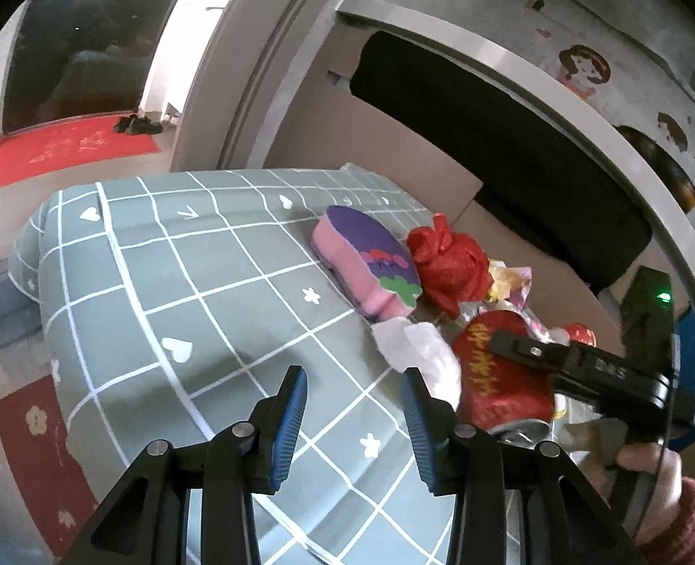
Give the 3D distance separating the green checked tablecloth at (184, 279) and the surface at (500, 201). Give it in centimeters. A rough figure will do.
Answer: 48 cm
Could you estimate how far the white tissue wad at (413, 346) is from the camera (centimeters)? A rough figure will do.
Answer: 17 cm
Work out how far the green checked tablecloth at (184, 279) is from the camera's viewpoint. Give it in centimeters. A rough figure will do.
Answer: 15 cm
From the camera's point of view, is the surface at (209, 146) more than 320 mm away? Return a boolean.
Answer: true
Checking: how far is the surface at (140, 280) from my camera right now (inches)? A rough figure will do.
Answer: 5 in
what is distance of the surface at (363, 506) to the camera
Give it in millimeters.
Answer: 105 mm
